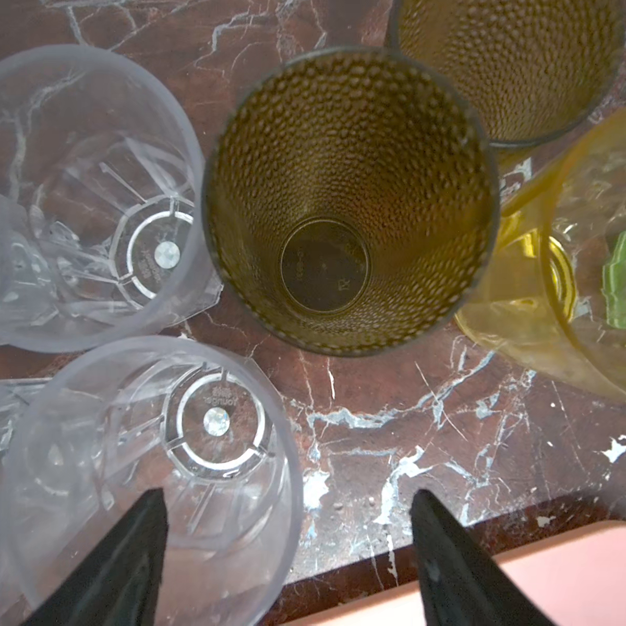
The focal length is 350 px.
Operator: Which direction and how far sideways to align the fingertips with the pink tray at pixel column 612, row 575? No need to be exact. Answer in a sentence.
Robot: To be in line with the pink tray, the fingertips should slide 160 mm to the right.
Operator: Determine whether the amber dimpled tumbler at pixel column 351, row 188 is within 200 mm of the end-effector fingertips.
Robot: Yep.
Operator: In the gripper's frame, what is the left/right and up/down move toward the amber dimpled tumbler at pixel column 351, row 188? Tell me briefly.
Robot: Go 29 mm to the right and 63 mm up.
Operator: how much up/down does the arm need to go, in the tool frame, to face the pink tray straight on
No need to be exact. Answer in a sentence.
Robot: Looking through the wrist camera, the vertical separation between the gripper's forward line and the pink tray is 99 mm down.
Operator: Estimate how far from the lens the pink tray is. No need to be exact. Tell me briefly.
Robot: The pink tray sits 174 mm from the camera.
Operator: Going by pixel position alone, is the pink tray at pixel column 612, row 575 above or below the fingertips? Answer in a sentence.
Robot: In the photo, the pink tray at pixel column 612, row 575 is below the fingertips.
